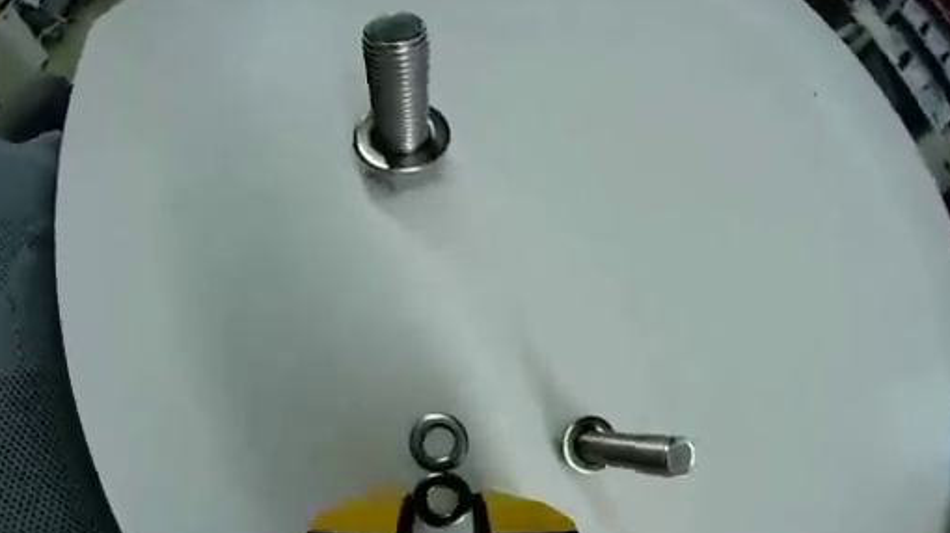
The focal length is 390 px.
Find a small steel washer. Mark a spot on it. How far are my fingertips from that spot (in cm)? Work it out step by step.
Where the fingertips would meet: pixel (458, 481), depth ≈ 12.8 cm
Small steel washer: pixel (436, 420), depth ≈ 12.7 cm
Ahead = object depth − fingertip depth = 12.7 − 12.8 = -0.1 cm
Right of the fingertips ≈ -0.8 cm
Down from the fingertips ≈ -2.3 cm
Straight-line distance = √(ahead² + right² + down²) = √((-0.1)² + (-0.8)² + (-2.3)²) = 2.4 cm
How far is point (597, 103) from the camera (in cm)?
16.1
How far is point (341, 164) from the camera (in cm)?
15.1
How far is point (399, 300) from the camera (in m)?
0.14
